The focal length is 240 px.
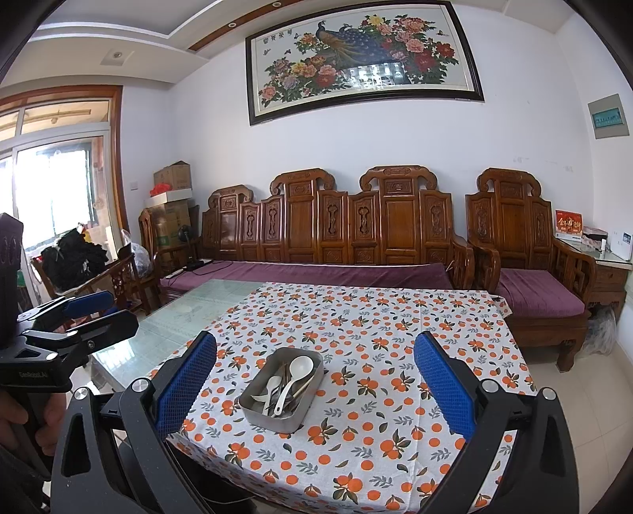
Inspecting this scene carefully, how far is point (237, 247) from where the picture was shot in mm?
2036

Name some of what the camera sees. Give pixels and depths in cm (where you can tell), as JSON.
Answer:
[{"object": "large white spoon", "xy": [299, 368], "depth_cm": 53.6}, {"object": "smaller white spoon", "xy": [273, 384], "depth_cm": 50.5}, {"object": "rectangular metal tin", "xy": [261, 413]}]

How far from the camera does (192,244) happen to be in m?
2.04

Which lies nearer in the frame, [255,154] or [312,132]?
[312,132]

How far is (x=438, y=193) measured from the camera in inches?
54.92

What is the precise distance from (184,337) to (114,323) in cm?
74.0

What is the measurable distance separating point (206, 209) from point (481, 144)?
2.43 meters

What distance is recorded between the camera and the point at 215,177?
6.812ft

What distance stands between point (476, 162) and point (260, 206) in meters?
1.67

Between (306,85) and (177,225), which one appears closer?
(306,85)

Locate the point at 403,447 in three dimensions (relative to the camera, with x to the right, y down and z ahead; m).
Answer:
(0.157, 0.321, 0.323)

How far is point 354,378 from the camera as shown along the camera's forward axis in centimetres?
52.1

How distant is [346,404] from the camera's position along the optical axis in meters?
0.45

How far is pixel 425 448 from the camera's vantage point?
0.31 metres

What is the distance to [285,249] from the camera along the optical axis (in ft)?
6.07

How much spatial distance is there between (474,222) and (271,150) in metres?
1.61

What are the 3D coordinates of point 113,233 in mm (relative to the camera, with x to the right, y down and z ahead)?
(-2021, -330, 1809)

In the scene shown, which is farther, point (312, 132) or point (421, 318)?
point (312, 132)
